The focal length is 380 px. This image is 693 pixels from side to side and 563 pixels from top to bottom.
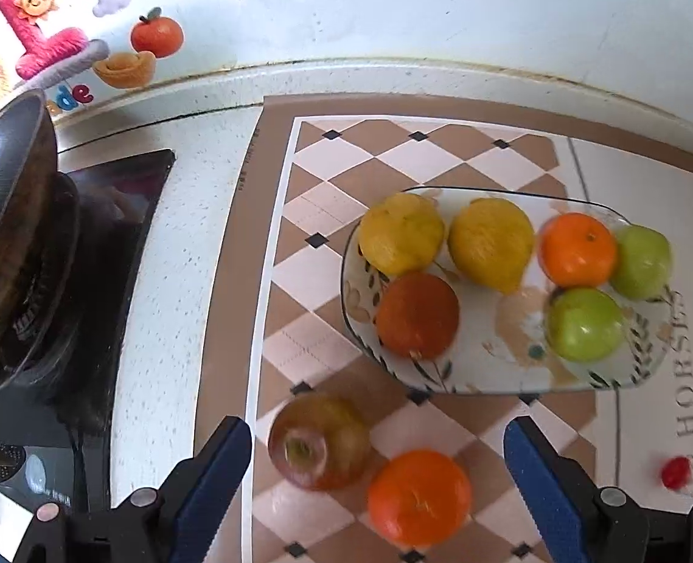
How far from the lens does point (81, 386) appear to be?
0.268 m

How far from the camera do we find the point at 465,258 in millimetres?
230

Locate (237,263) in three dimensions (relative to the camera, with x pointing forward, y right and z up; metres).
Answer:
(0.300, -0.090, 0.016)

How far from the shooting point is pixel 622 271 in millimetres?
228

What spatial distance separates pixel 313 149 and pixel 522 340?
249mm

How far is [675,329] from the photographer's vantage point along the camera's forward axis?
0.795ft

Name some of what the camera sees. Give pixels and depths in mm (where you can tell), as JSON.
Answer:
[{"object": "red-brown apple", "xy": [320, 440], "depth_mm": 191}, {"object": "patterned glass plate", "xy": [501, 358]}, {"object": "orange", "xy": [418, 496], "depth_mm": 181}]

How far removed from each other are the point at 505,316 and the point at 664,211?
0.250 meters

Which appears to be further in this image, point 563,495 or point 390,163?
point 390,163

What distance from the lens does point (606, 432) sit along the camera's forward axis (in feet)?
0.721

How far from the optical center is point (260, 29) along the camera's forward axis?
297 mm

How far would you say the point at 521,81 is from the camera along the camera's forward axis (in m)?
0.313

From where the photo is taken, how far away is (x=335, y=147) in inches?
13.30

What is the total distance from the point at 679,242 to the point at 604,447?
238mm

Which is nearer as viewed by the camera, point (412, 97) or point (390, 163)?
point (390, 163)

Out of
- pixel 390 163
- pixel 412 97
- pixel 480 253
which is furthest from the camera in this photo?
pixel 412 97

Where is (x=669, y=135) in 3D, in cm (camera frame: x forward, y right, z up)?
(30.9, 39.6, 20.1)

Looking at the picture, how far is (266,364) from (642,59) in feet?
1.543
